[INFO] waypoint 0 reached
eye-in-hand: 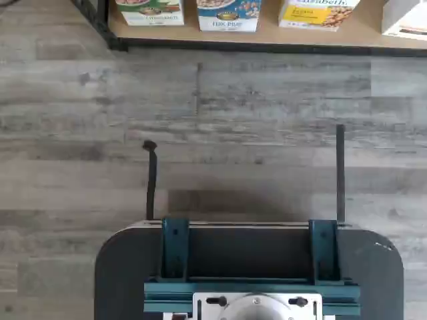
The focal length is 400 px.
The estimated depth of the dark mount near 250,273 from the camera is 0.66 metres.
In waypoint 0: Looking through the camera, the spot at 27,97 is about 1.01 metres away.
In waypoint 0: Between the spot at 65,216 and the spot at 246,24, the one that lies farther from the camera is the spot at 65,216.
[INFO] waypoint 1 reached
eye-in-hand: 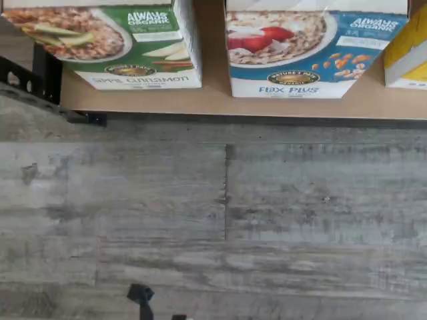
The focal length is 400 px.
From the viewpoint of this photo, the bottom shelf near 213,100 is 0.48 metres away.
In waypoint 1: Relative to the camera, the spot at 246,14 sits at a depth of 0.28 metres.
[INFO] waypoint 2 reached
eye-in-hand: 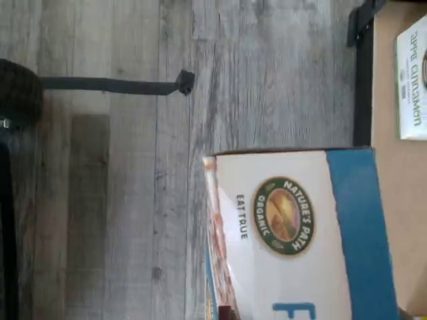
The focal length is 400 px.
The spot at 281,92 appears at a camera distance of 0.58 metres.
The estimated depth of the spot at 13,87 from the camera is 0.45 metres.
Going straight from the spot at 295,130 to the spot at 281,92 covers 0.06 metres.
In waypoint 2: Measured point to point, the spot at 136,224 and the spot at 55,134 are 0.17 metres apart.
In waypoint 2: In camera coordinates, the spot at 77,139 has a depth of 0.58 metres.
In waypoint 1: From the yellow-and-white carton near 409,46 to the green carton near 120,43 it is 0.28 metres.
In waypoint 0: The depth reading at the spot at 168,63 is 1.00 metres.
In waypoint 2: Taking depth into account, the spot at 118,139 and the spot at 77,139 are 0.06 metres apart.
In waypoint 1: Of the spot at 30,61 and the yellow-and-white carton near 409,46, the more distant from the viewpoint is the spot at 30,61.
